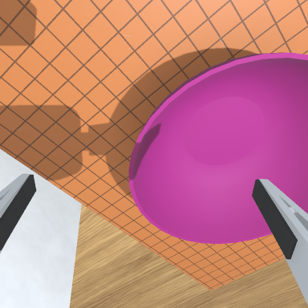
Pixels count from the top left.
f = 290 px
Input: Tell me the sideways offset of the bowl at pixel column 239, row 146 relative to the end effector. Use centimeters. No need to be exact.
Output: 9 centimeters to the right
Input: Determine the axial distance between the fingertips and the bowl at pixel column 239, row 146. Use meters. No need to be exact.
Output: 0.13 meters
